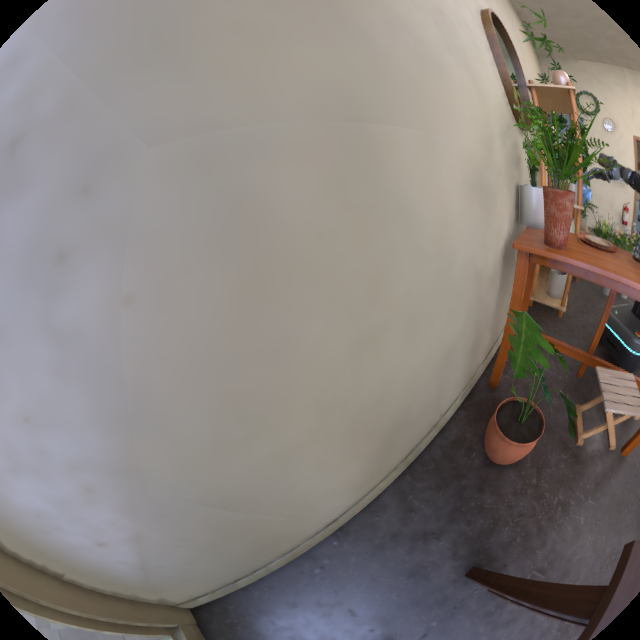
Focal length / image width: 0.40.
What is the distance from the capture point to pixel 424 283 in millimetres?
465

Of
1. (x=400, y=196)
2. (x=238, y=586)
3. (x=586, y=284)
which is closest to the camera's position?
(x=400, y=196)

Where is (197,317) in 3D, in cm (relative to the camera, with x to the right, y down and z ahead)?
(-12.1, -0.2, 23.1)

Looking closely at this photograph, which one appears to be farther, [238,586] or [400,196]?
[238,586]

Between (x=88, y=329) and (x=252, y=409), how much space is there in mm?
220

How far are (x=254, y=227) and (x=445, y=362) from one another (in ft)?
2.202

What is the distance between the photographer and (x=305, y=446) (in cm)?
40.5

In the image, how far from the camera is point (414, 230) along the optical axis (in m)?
0.394

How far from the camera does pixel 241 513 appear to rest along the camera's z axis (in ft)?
1.210

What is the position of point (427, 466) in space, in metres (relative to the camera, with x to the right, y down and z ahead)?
(0.426, 0.580, 0.824)

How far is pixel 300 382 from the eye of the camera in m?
0.346

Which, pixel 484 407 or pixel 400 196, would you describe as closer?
pixel 400 196

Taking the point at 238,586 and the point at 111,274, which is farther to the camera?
the point at 238,586

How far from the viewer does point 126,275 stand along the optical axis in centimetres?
17.5

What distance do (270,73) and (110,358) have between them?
33.4cm

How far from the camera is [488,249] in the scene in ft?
2.204

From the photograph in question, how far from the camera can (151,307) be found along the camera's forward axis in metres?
0.199

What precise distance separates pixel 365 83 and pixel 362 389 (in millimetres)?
502

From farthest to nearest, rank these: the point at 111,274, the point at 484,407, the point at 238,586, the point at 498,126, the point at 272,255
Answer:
the point at 484,407 > the point at 498,126 > the point at 238,586 > the point at 272,255 > the point at 111,274

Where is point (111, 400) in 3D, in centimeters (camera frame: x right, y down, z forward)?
(-21.7, 8.4, 19.1)

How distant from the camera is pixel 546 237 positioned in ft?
1.963

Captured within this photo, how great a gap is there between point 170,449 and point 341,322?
11.38 inches

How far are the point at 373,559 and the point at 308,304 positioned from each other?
88.0cm
